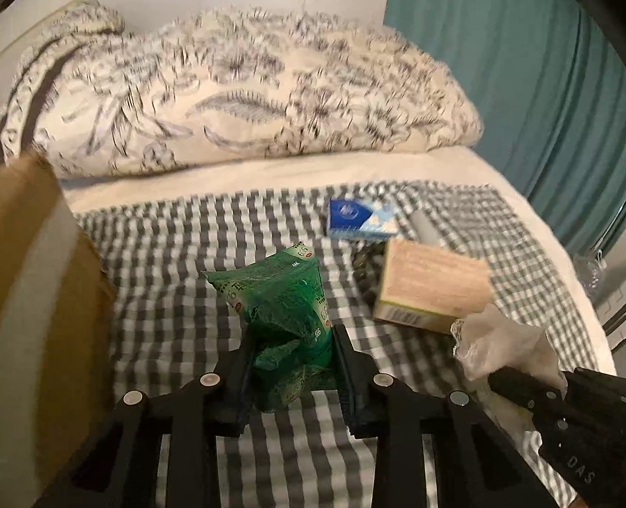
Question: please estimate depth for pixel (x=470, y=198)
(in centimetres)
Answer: 35.6 cm

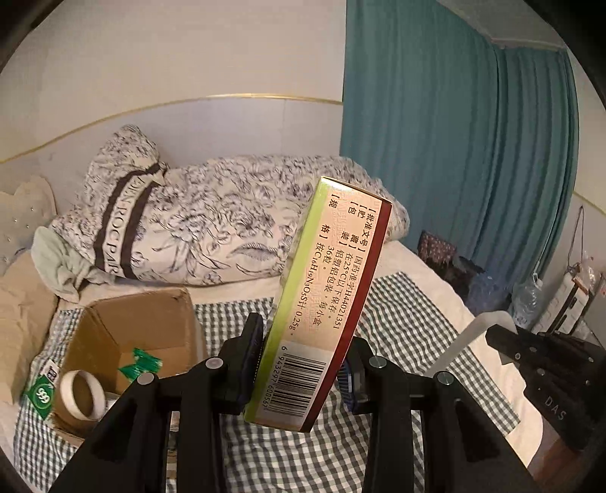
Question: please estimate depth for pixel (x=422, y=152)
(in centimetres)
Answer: 137.8 cm

